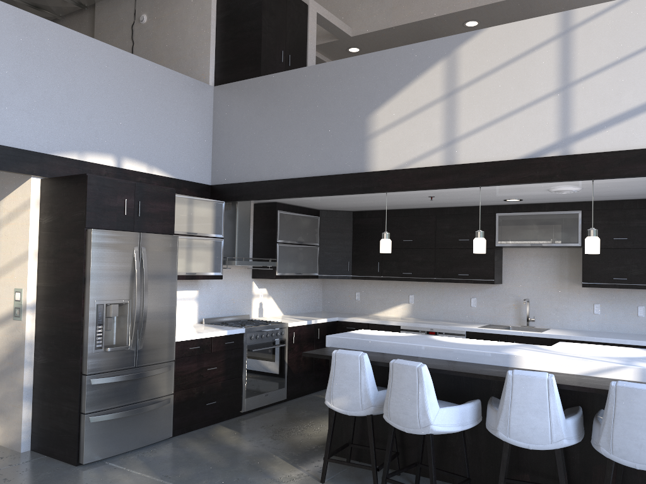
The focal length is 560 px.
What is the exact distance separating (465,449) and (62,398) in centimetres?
300

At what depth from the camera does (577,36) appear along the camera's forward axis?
4.17 m

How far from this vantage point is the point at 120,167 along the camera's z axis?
517cm

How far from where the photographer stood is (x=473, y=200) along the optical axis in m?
6.11

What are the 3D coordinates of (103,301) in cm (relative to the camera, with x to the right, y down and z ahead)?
(-167, 39, 425)

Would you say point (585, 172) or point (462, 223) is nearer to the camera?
point (585, 172)

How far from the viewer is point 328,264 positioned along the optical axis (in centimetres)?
738

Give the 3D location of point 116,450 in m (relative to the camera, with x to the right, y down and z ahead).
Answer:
(-1.60, 1.56, 4.35)

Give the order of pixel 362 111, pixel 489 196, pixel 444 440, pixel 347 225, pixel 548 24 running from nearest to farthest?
pixel 444 440 < pixel 548 24 < pixel 362 111 < pixel 489 196 < pixel 347 225

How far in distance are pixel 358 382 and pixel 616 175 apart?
2343 mm

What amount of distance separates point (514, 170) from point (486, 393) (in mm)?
1728

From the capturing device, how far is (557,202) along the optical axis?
20.0 feet

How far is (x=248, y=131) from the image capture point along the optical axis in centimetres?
589

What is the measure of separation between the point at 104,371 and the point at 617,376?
3570 millimetres

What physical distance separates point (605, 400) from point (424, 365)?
1.15 metres

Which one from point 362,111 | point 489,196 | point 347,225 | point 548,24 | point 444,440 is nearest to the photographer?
point 444,440

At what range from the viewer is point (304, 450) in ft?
15.2

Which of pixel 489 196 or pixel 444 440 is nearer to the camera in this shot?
pixel 444 440

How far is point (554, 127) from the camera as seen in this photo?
424cm

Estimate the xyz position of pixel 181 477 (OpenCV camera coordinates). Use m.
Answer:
(-1.01, 1.62, 3.98)

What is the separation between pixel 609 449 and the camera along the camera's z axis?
299 centimetres

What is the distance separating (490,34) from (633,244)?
8.91 feet

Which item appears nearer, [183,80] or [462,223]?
[183,80]
